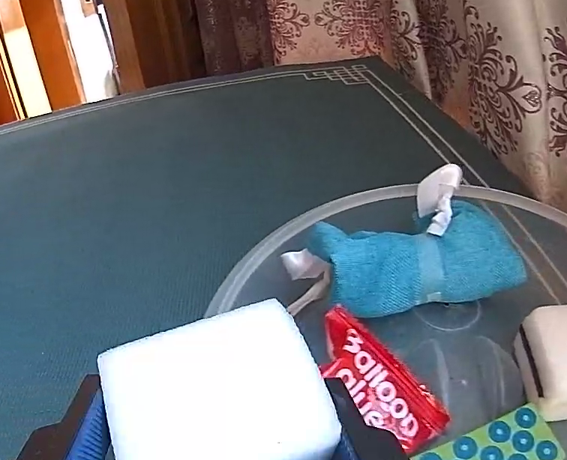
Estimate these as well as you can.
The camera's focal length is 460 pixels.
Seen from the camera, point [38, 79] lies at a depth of 146.5 centimetres.
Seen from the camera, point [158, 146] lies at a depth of 41.9 centimetres.
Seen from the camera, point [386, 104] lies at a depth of 45.4 centimetres.
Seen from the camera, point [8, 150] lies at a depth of 47.6 centimetres.
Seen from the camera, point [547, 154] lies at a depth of 28.4 centimetres.
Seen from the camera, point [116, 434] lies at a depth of 8.2 centimetres.
